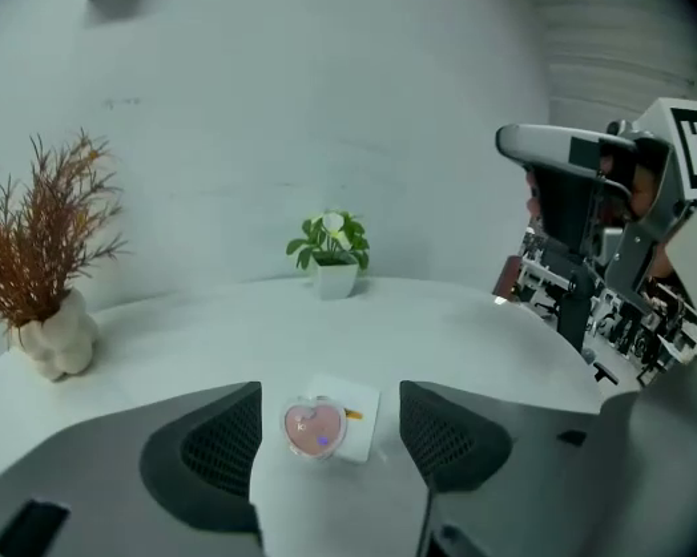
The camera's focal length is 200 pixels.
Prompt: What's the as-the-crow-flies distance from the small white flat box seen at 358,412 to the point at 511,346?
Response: Looks like 30.2 centimeters.

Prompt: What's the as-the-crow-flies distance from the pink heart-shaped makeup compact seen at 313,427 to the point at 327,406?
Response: Looks like 2.4 centimeters.

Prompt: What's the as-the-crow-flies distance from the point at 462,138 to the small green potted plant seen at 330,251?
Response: Looks like 55.2 centimeters.

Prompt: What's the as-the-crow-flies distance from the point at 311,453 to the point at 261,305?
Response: Looks like 23.3 centimeters.

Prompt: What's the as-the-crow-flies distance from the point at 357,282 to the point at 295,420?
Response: Looks like 31.3 centimeters.

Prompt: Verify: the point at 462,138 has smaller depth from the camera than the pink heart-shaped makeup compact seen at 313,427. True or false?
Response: false

